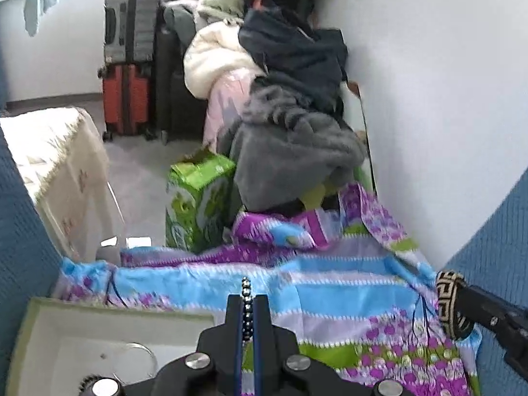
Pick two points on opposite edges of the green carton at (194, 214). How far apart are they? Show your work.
Real size ≈ 31.4 cm
Edges: (189, 250), (205, 149)
Size in the image = √((205 − 189)² + (250 − 149)²) = 102 px
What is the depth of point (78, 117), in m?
0.594
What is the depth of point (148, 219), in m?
1.137
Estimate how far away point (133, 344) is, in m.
0.385
